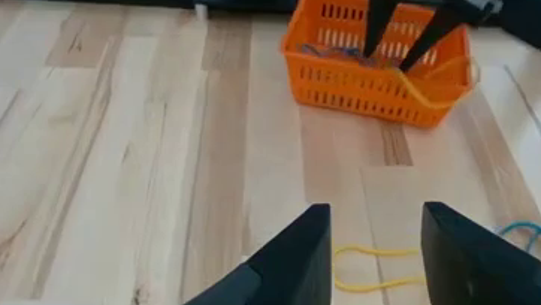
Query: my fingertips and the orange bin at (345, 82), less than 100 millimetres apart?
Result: Nope
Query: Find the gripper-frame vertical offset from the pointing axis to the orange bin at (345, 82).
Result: Down by 35 millimetres
